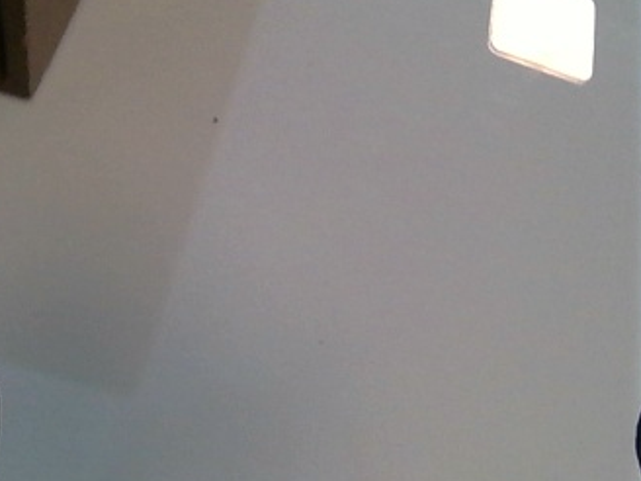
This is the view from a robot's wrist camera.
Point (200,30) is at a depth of 469 mm.
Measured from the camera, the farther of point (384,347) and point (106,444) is point (384,347).
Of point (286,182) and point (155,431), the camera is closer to point (155,431).
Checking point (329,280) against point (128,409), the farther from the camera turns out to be point (329,280).
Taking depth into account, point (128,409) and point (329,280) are 127 mm apart.
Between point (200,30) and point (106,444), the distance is 253 mm.
